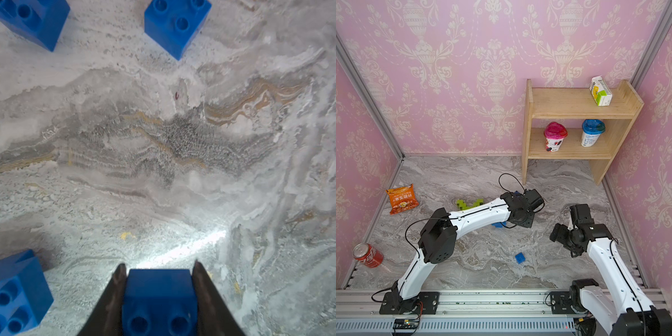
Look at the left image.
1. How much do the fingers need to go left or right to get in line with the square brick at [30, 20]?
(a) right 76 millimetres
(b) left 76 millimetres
(b)
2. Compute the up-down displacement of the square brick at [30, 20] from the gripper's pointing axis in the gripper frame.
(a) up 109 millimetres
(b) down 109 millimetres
(a)
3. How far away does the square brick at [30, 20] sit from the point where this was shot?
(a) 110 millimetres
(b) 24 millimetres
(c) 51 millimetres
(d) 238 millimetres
(a)
